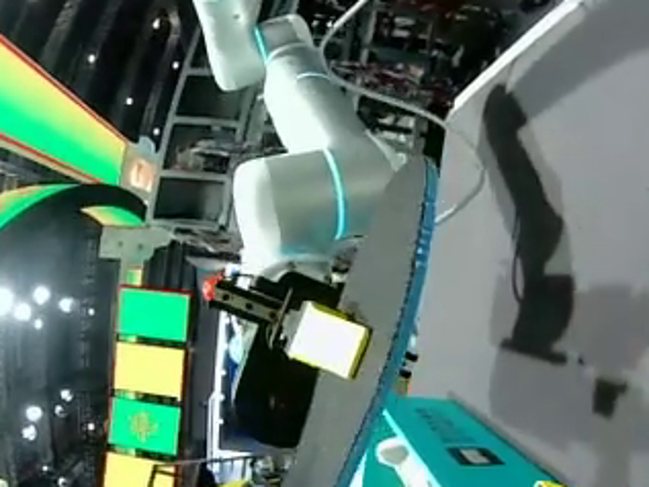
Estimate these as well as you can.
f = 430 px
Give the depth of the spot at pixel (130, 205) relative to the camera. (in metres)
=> 5.76m
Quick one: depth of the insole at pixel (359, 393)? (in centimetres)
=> 15cm
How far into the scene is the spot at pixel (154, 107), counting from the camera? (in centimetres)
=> 621cm
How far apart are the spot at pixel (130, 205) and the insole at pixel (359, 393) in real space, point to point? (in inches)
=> 248in
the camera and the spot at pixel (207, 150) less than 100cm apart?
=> No
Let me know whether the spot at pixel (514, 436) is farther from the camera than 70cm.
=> No
